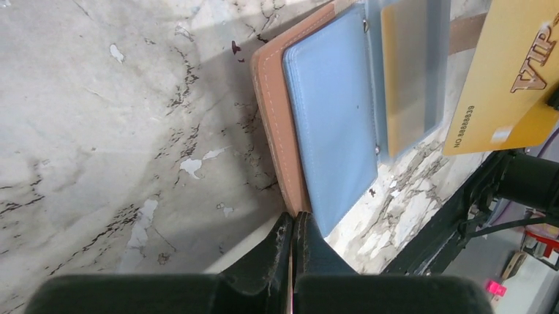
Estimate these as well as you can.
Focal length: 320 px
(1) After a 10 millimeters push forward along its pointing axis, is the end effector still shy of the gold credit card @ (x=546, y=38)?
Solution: yes
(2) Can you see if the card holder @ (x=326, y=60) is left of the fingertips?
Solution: no
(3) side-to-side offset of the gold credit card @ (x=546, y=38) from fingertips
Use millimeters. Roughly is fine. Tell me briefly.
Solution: Roughly 97 millimeters right.
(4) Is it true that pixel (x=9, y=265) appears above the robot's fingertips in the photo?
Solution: No.
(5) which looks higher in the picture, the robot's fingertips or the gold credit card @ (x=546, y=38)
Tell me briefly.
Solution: The gold credit card @ (x=546, y=38) is higher in the picture.
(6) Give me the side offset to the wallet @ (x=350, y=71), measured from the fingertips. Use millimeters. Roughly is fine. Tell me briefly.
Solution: Around 23 millimeters right.
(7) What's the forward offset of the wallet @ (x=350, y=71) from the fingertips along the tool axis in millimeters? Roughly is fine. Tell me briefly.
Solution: 42 millimeters ahead.
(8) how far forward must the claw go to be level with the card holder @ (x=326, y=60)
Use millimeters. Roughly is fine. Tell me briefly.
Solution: Approximately 32 millimeters.
